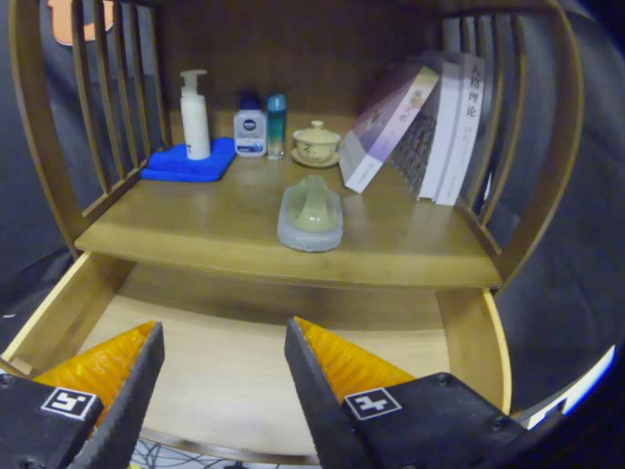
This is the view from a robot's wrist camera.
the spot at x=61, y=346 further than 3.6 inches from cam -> yes
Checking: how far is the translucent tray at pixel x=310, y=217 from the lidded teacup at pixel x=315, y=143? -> The distance of the translucent tray at pixel x=310, y=217 from the lidded teacup at pixel x=315, y=143 is about 8.6 inches.
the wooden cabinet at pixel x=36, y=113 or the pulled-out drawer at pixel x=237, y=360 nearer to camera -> Comparing the wooden cabinet at pixel x=36, y=113 with the pulled-out drawer at pixel x=237, y=360, the nearer to the camera is the wooden cabinet.
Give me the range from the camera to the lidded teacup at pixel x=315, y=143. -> The lidded teacup at pixel x=315, y=143 lies at roughly 18.7 inches from the camera.
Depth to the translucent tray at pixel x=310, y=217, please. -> The distance from the camera to the translucent tray at pixel x=310, y=217 comes out to 12.5 inches.
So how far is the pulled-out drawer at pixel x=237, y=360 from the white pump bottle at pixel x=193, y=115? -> The straight-line distance between the pulled-out drawer at pixel x=237, y=360 and the white pump bottle at pixel x=193, y=115 is 17.4 inches.
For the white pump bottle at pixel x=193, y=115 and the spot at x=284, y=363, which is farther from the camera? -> Between the white pump bottle at pixel x=193, y=115 and the spot at x=284, y=363, the one lying at greater depth is the white pump bottle at pixel x=193, y=115.
